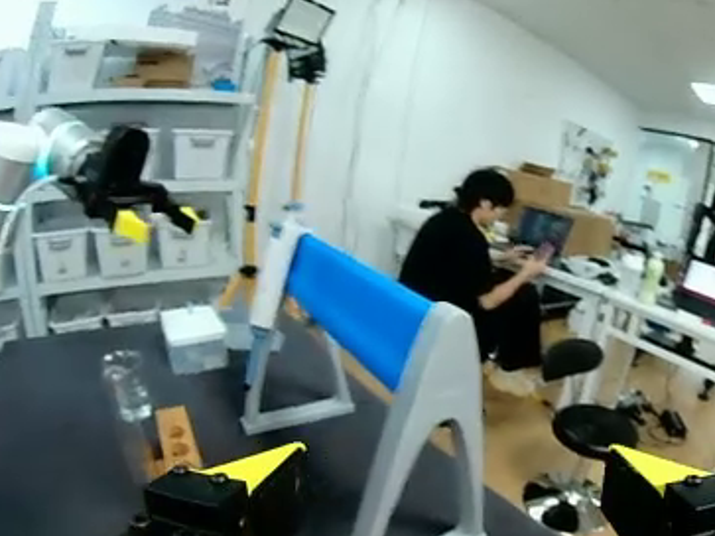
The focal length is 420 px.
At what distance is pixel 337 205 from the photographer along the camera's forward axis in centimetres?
281.7

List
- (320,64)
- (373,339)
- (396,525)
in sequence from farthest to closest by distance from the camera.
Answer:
(320,64) > (396,525) > (373,339)

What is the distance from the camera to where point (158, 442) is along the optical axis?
0.477m

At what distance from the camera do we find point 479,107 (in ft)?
10.584

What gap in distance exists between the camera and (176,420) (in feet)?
1.315

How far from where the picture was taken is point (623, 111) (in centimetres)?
435.8

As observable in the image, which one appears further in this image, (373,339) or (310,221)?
(310,221)

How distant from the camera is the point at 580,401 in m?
1.638

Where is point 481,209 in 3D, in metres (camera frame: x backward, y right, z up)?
(-1.658, 0.505, 0.246)

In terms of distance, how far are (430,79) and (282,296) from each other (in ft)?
9.513

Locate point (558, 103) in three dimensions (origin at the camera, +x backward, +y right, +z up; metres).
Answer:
(-3.702, 1.966, 1.761)

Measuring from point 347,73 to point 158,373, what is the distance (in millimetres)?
2437

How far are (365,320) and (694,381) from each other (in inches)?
122.98

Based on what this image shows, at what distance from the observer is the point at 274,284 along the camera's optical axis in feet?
1.522

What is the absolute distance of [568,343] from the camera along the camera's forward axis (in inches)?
51.73

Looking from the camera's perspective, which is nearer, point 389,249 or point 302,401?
point 302,401

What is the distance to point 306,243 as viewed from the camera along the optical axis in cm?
45.5

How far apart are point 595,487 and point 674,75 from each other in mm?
4079

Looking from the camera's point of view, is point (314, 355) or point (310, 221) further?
point (310, 221)

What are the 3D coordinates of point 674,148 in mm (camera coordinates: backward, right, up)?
(-4271, 4144, 1770)

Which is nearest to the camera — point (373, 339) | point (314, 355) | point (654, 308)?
point (373, 339)

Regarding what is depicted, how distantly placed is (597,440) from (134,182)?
4.568ft

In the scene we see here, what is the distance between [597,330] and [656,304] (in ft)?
0.972
